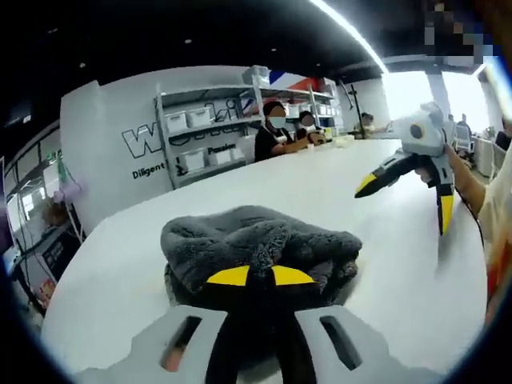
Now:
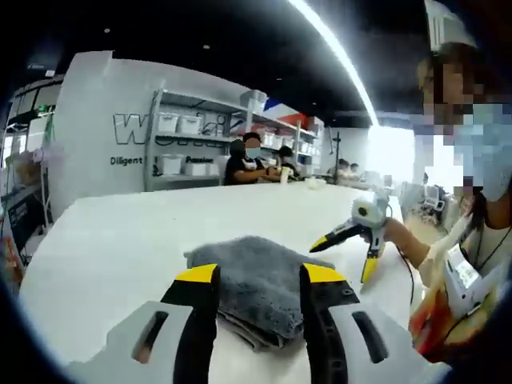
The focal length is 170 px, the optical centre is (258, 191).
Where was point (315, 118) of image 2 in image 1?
[325, 79]
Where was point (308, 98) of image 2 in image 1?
[311, 61]
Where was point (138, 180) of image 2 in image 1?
[165, 184]
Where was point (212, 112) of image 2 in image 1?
[219, 99]
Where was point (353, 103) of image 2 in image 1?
[357, 55]
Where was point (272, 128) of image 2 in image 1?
[285, 98]
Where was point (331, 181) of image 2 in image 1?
[359, 136]
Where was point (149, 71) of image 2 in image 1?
[142, 82]
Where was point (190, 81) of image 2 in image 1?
[187, 77]
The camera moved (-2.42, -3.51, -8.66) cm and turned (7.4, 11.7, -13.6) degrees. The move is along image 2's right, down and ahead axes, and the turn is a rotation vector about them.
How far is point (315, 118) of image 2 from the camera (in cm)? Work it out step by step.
Match in image 1: (325, 79)
Lens distortion: too large to triangulate
Depth ≈ 495.9 cm
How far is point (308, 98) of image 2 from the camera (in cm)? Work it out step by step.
Match in image 1: (311, 61)
Lens distortion: too large to triangulate
Depth ≈ 382.7 cm
